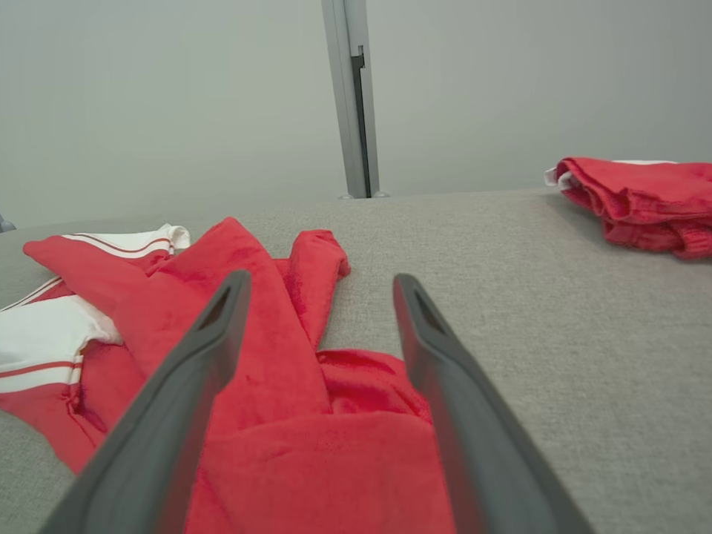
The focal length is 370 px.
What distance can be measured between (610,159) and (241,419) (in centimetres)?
70.1

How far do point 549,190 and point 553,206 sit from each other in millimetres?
46

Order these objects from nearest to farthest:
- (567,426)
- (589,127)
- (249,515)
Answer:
1. (249,515)
2. (567,426)
3. (589,127)

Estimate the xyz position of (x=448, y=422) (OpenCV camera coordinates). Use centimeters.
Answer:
(1.8, 3.0, 7.2)

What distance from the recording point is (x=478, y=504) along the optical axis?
0.193ft

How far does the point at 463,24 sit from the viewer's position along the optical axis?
0.54 m

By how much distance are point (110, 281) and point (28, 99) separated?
74.6 cm

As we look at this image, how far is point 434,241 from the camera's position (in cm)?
31.4

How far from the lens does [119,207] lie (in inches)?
32.03

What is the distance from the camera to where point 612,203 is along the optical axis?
0.883ft

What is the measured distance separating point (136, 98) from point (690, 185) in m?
0.82

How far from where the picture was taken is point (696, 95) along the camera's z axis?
54.9 centimetres

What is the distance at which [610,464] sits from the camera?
161 millimetres

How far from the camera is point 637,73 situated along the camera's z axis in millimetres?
545

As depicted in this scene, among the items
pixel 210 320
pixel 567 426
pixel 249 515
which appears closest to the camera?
pixel 210 320

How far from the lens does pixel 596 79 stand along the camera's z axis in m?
0.56

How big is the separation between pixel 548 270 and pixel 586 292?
29mm

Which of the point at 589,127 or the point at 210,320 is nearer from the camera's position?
the point at 210,320

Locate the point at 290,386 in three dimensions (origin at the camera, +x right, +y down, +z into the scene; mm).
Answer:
(-34, 60, 181)

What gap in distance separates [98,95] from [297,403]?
0.80m

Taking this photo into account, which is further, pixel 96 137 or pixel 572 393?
pixel 96 137

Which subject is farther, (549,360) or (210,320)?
(549,360)

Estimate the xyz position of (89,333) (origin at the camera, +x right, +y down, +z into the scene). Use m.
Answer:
(-0.174, 0.043, 0.220)
